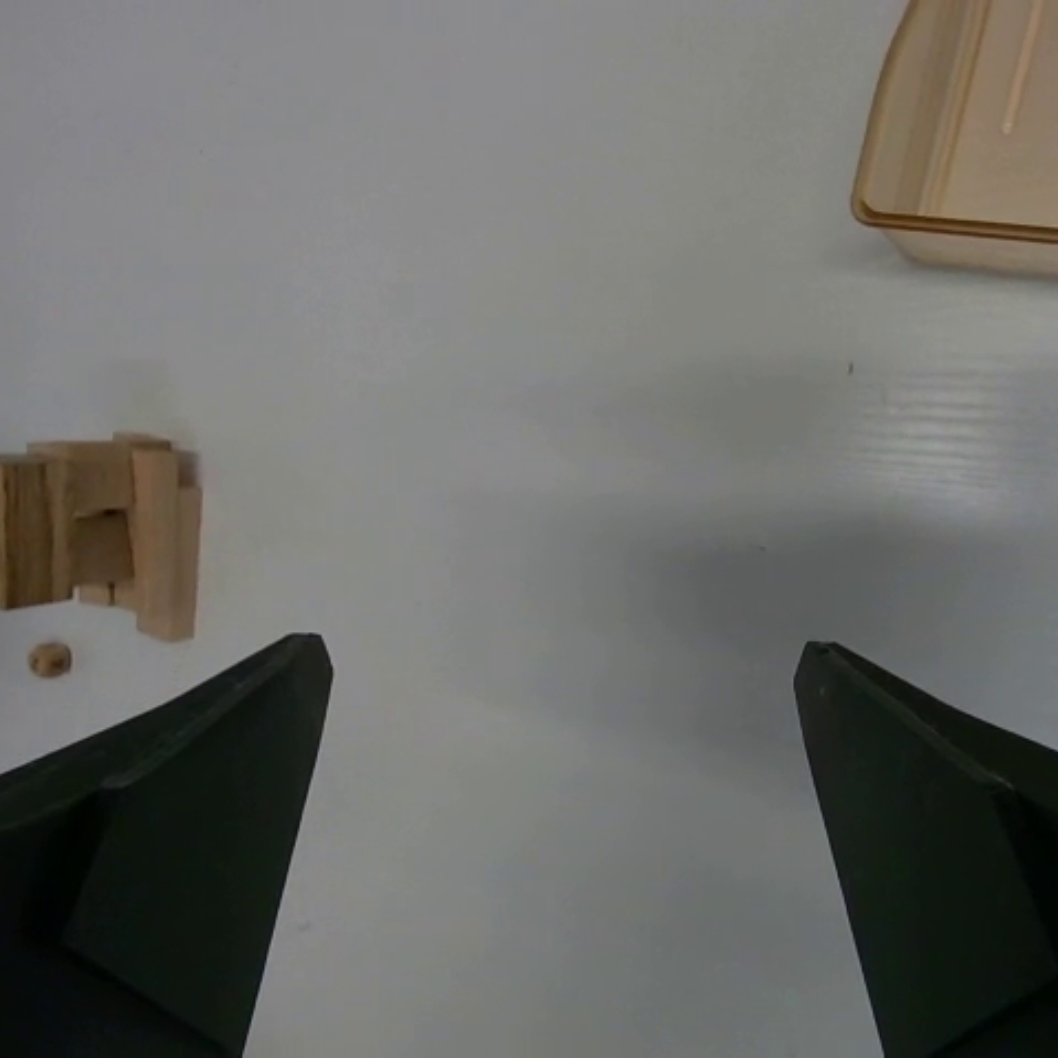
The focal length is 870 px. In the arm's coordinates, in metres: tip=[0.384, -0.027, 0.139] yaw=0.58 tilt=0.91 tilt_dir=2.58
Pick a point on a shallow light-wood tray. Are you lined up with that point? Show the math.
Shallow light-wood tray: at (1056, 137)
Where the gripper would land if lowered vertically: (783, 582)
Offset right in the image: about 0.077 m
Offset up in the image: about 0.127 m
Image right, in the arm's axes = (cos(yaw), sin(yaw)) = (cos(0.58), sin(0.58)) = (0.836, 0.548)
Image up, in the arm's axes = (-sin(yaw), cos(yaw)) = (-0.548, 0.836)
Move = offset right * image right + offset up * image up = 0.077 * (0.836, 0.548) + 0.127 * (-0.548, 0.836) = (-0.005, 0.148) m
New position = tip + move = (0.384, -0.027) + (-0.005, 0.148) = (0.379, 0.121) m
Length of the move = sqrt((-0.005)^2 + 0.148^2) = 0.148 m
Lined up (within 0.02 m)? 0.148 >= 0.02, so no
